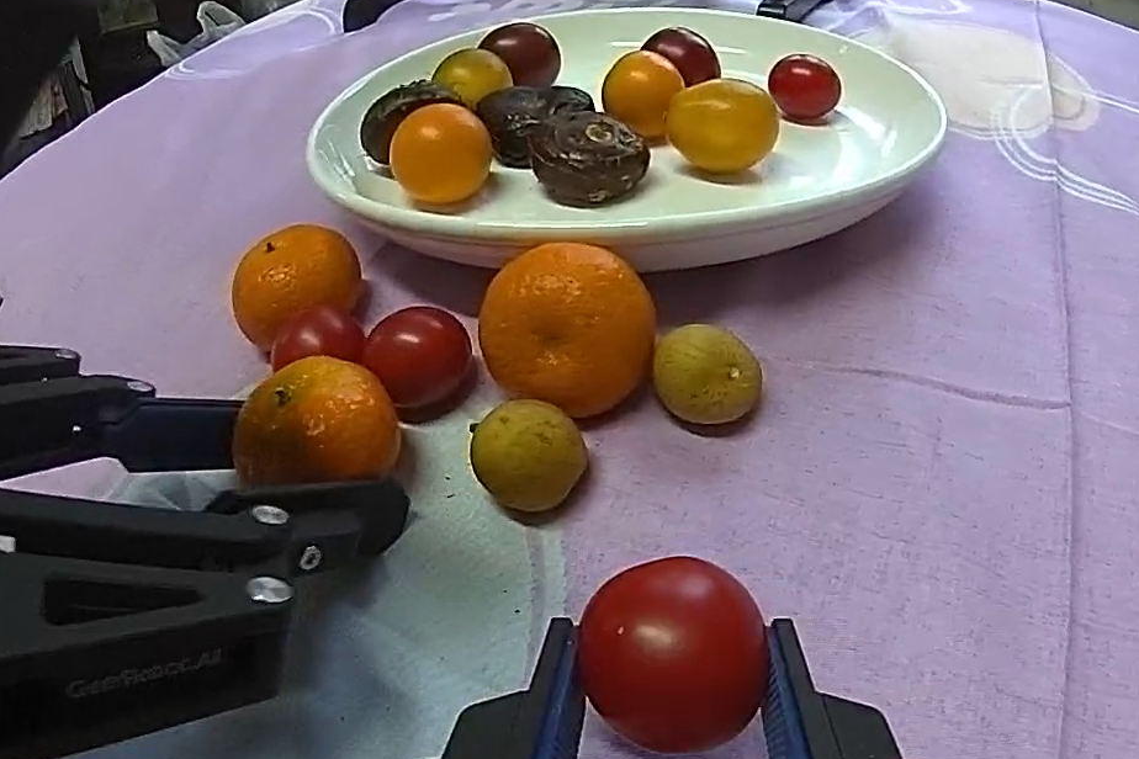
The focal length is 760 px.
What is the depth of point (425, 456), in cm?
19.1
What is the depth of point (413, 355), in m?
0.187
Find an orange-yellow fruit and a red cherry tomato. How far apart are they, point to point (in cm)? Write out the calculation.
Orange-yellow fruit: at (562, 319), depth ≈ 17.7 cm
Red cherry tomato: at (672, 636), depth ≈ 10.4 cm
Offset in the image plane ≈ 6.3 cm
Depth offset = 17.7 − 10.4 = 7.3 cm
Distance = √(offset in the image plane² + depth offset²) = √(6.3² + 7.3²) = 9.6 cm
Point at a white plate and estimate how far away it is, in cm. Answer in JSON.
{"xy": [837, 153], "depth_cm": 28.8}
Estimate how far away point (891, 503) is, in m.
0.178
